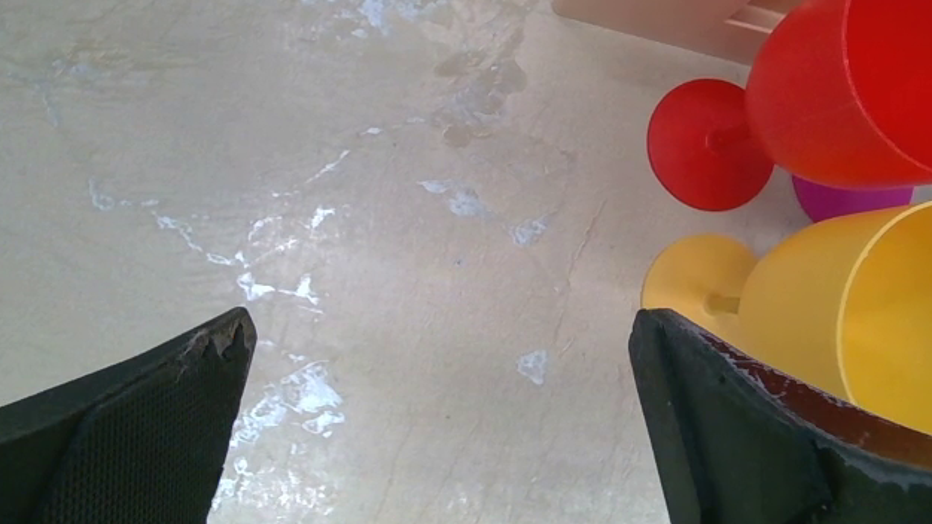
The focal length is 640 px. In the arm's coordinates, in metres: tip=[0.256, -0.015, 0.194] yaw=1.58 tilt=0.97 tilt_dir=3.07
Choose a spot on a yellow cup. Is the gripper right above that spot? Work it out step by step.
Yellow cup: at (914, 305)
Going straight down, the gripper lands at: (430, 312)
Error right in the picture ≈ 0.180 m
Error up in the picture ≈ 0.003 m
Picture right, in the arm's axes = (cos(yaw), sin(yaw)) = (cos(1.58), sin(1.58)) = (-0.009, 1.000)
Picture up, in the arm's axes = (-sin(yaw), cos(yaw)) = (-1.000, -0.009)
Move = error right × picture right + error up × picture up = 0.180 × (-0.009, 1.000) + 0.003 × (-1.000, -0.009) = (-0.005, 0.180) m
Goal = tip + move = (0.256, -0.015) + (-0.005, 0.180) = (0.251, 0.165) m
Distance to move = √((-0.005)² + 0.180²) = 0.180 m
Lined up (within 0.02 m)? 0.180 ≥ 0.02, so no
